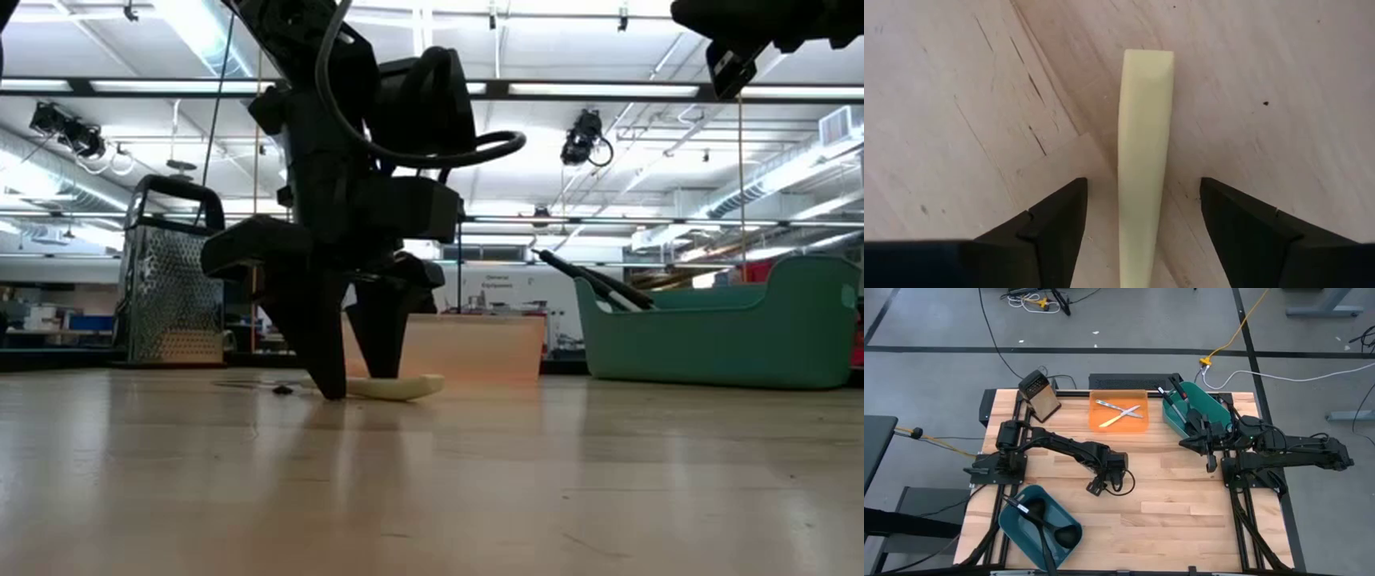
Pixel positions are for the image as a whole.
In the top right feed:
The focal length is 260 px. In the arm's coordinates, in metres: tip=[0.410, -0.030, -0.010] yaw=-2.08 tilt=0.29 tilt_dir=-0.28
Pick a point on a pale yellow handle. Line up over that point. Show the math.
Pale yellow handle: pixel (1143, 160)
Spot straight below the gripper: (1145, 191)
Offset right in the image: about -0.002 m
Offset up in the image: about 0.015 m
Image right, in the arm's axes = (cos(yaw), sin(yaw)) = (cos(-2.08), sin(-2.08)) = (-0.487, -0.873)
Image up, in the arm's axes = (-sin(yaw), cos(yaw)) = (0.873, -0.487)
Move = offset right * image right + offset up * image up = -0.002 * (-0.487, -0.873) + 0.015 * (0.873, -0.487) = (0.014, -0.006) m
New position = tip + move = (0.410, -0.030) + (0.014, -0.006) = (0.424, -0.036) m
Length of the move = sqrt(0.014^2 + (-0.006)^2) = 0.015 m
Lined up already (within 0.02 m)? 0.015 < 0.02, so yes
